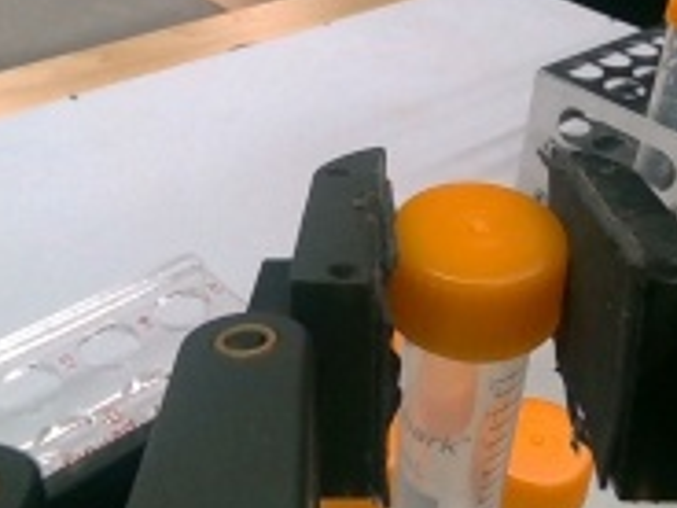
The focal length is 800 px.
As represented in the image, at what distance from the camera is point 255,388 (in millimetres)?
67

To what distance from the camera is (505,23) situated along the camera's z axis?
0.611 meters

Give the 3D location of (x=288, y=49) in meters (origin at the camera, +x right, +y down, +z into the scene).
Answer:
(-0.034, -0.143, 0.555)

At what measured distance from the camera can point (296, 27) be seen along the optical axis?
627 mm

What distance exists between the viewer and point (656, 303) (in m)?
0.075

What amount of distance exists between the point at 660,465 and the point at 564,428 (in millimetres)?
62

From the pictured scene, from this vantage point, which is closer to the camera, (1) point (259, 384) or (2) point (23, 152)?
(1) point (259, 384)

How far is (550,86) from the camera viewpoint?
0.372 meters

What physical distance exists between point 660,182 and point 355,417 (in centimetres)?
30.7

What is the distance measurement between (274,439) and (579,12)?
644 mm

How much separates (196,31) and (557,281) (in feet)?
1.861

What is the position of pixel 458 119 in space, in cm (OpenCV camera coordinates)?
(7.4, -8.2, 48.2)

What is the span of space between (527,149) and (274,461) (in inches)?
14.23

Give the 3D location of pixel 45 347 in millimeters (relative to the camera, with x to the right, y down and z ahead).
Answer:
(-81, 26, 229)

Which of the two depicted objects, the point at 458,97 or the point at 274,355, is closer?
the point at 274,355

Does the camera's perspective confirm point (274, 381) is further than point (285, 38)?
No

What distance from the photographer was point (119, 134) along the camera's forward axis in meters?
0.457

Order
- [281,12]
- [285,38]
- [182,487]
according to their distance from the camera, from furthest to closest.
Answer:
[281,12]
[285,38]
[182,487]

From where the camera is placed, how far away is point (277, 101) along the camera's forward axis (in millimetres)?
496

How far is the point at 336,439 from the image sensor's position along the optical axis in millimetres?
84

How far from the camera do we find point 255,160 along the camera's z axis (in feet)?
1.445

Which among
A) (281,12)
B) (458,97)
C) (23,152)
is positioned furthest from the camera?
(281,12)

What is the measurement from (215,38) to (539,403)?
1.678ft
